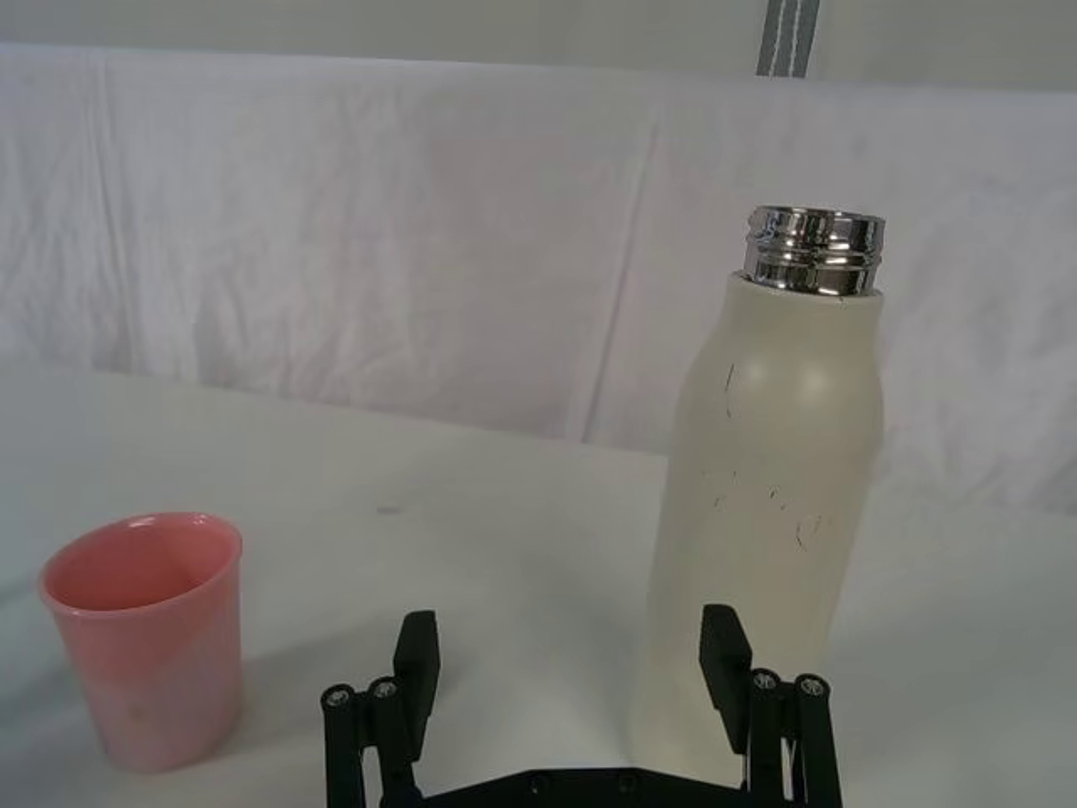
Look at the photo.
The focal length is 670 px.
### longest dimension the cup lid at (148, 632)
4.0 in

### The thermos at (766, 507) — depth?
8.0 in

